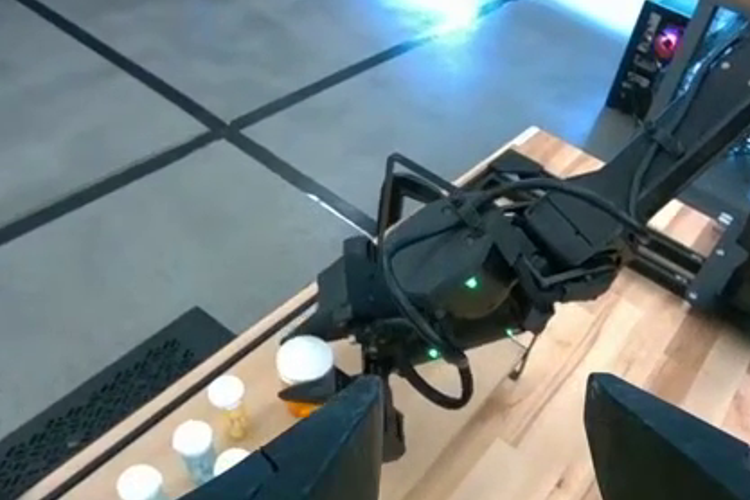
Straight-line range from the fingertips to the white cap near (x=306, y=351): 14.8 inches.
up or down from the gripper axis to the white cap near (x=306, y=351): Down.
